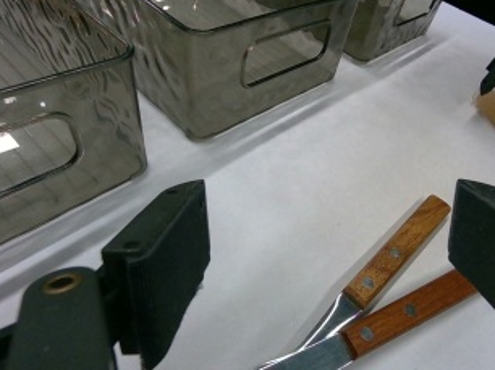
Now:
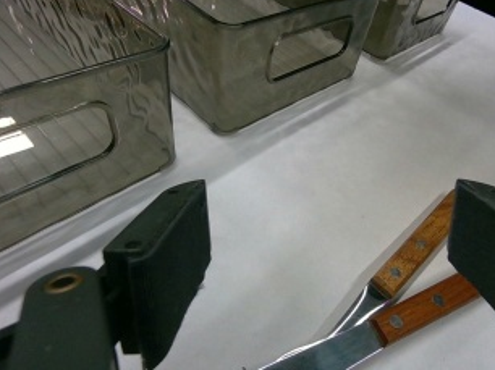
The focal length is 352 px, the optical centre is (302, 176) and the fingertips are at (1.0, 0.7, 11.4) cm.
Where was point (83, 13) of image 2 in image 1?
[50, 16]
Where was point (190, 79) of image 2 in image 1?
[162, 85]
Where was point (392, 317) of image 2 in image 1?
[362, 329]
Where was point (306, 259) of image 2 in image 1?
[279, 269]
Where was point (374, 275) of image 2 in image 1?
[347, 285]
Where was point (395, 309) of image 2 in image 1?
[366, 321]
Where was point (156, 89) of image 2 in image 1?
[122, 97]
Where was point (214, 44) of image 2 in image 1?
[184, 50]
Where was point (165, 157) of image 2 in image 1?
[137, 165]
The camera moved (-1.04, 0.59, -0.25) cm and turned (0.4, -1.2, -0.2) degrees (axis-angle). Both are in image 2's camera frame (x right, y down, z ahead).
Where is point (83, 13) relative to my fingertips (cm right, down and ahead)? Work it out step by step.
Match in image 1: (50, 16)
Lens distortion: small
With the camera's turn undone = (50, 16) rotated by (-0.4, 1.2, 0.2) degrees = (62, 20)
Disparity in x = 62 - 83 = -21 px
Pixels from centre = 62 - 302 = -240 px
Depth = (focal length * move right - pixels from centre * move ahead) / disparity = (352 * (-1.04) - (-240) * (-0.25)) / (-21) = (-366.08 - 60) / (-21) = -426.08 / (-21) = 20.3 cm
Right of the camera: about -12.8 cm
Down from the camera: about -9.5 cm
Offset = (right, down, depth) - fingertips = (-12.8, -9.5, 20.3) - (1.0, 0.7, 11.4) = (-13.8, -10.2, 8.9) cm
Between the fingers? no
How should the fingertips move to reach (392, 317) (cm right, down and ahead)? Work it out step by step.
Match in image 1: (362, 329)
Lens distortion: small
With the camera's turn undone = (362, 329) rotated by (-0.4, 1.2, 0.2) degrees = (369, 333)
Disparity in x = 369 - 392 = -23 px
Pixels from centre = 369 - 302 = 67 px
Depth = (focal length * move right - pixels from centre * move ahead) / disparity = (352 * (-1.04) - 67 * (-0.25)) / (-23) = (-366.08 - (-16.75)) / (-23) = -349.33 / (-23) = 15.2 cm
Right of the camera = (x - centre x) * depth / focal length = (392 - 302) * 15.2 / 352 = 3.9 cm
Down from the camera = (y - centre y) * depth / focal length = (317 - 176) * 15.2 / 352 = 6.1 cm
Offset = (right, down, depth) - fingertips = (3.9, 6.1, 15.2) - (1.0, 0.7, 11.4) = (2.9, 5.4, 3.8) cm
Between the fingers? no
